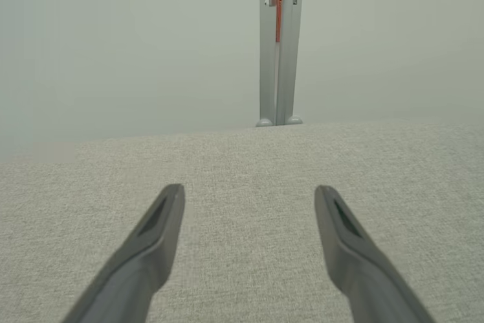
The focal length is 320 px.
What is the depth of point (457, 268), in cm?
19.1
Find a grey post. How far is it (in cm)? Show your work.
Location: (286, 40)
Edge pixels: (259, 40), (298, 41)
Size in pixels = √((298 - 259)² + (41 - 40)²) = 39 px
Physical size ≈ 7.8 cm
Distance = focal length × physical size / size in pixels = 320 × 7.8 / 39 = 64.0 cm
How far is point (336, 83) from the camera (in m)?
0.683
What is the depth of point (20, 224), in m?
0.241
